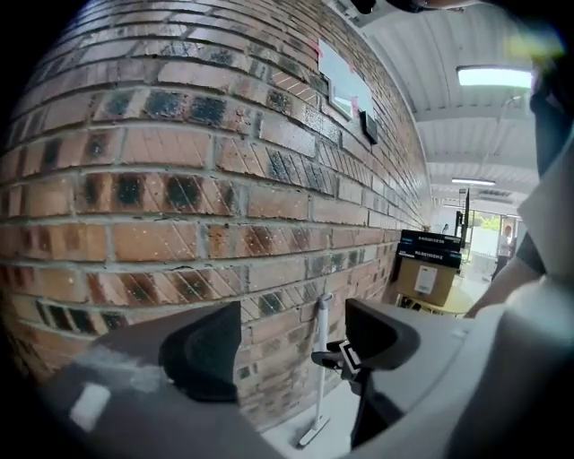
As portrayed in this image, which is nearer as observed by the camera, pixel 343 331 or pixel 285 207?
pixel 285 207

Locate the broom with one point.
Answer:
(320, 376)

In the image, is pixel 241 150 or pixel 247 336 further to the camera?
pixel 247 336

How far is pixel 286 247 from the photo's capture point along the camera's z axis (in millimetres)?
232

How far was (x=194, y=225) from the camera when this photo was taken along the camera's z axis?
148 millimetres

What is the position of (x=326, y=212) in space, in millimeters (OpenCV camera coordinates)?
(74, -42, 276)

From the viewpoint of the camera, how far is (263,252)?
0.208 metres

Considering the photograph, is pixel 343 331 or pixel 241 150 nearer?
pixel 241 150

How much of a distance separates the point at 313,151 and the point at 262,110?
0.116 meters

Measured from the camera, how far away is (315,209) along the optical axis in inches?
10.13

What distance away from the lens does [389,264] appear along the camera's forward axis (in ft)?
2.049

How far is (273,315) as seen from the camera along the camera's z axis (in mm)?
237

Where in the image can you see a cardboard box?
(428, 268)

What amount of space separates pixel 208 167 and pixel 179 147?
4.5cm

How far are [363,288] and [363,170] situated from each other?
1.349ft

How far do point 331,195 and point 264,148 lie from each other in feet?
0.546

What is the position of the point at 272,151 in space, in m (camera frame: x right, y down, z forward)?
(-0.028, -0.127, 0.189)

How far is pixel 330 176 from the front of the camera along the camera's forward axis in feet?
0.878

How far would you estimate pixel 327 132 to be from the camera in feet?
0.813
